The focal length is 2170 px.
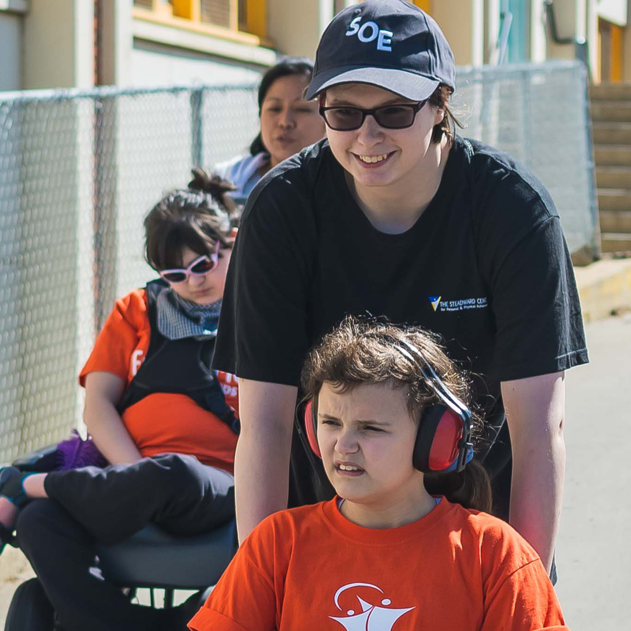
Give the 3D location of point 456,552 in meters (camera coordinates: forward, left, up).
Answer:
(3.91, -0.25, -0.43)

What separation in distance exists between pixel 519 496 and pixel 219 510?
2222mm

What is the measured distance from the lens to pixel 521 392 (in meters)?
4.12

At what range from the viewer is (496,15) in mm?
27203

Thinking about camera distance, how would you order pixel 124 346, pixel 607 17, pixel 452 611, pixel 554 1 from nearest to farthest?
pixel 452 611 < pixel 124 346 < pixel 554 1 < pixel 607 17

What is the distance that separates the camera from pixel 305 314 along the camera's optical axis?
445 centimetres

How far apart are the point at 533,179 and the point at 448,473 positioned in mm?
605

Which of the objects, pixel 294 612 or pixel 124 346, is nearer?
pixel 294 612

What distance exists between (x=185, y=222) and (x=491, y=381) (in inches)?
108

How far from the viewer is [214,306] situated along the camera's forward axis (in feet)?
23.3

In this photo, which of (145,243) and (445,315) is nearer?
(445,315)

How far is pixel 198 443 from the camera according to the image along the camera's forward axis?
672 centimetres

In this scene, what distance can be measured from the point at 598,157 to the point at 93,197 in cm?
1394

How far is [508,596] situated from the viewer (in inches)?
149

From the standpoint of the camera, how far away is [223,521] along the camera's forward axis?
6.33m

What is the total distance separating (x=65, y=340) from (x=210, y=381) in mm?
4237

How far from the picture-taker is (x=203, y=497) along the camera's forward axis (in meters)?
6.15

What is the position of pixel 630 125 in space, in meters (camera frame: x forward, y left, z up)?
(25.84, -3.74, 2.26)

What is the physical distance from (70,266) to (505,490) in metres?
6.70

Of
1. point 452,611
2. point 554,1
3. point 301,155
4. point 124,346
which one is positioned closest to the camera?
point 452,611

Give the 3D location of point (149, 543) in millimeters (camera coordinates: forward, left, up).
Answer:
(6180, 471, -649)

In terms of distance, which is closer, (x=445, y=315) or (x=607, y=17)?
(x=445, y=315)

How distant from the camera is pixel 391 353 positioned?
4.05m
